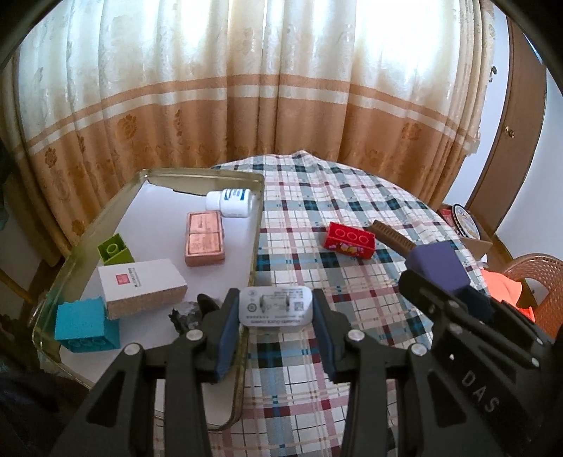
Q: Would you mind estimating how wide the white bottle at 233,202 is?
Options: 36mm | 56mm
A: 36mm
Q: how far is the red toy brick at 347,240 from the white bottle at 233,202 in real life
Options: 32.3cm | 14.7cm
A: 14.7cm
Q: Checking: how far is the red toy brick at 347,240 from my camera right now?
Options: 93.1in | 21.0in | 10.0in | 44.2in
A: 10.0in
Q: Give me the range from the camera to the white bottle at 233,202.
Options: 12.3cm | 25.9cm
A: 25.9cm
